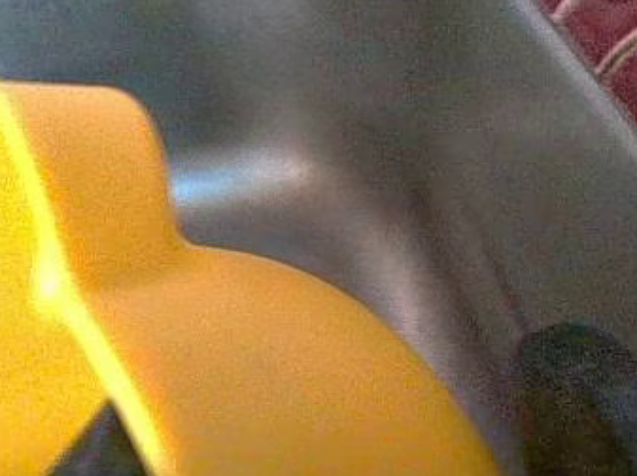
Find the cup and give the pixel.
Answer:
(276,429)

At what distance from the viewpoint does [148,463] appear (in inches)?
2.53

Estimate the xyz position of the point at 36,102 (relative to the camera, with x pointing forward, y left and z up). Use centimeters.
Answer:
(8.9, 3.3, 1.5)

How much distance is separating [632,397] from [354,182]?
210mm

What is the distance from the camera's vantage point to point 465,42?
191 mm

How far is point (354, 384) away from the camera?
3.09 inches

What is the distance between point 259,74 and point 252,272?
0.193 m

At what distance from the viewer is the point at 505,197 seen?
18.2 cm

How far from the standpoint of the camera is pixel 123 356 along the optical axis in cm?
7.1

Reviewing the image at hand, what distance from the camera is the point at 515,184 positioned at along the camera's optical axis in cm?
17.6

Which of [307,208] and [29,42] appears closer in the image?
[29,42]

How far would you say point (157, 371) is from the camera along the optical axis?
0.230ft

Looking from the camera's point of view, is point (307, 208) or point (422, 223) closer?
point (422, 223)

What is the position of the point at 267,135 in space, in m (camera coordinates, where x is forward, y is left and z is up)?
(0.292, 0.020, 0.038)

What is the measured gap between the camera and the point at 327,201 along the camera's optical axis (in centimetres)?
29.1

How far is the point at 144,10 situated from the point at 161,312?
20.3cm

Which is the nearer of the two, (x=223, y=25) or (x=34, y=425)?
(x=34, y=425)

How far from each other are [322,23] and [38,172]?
0.179m
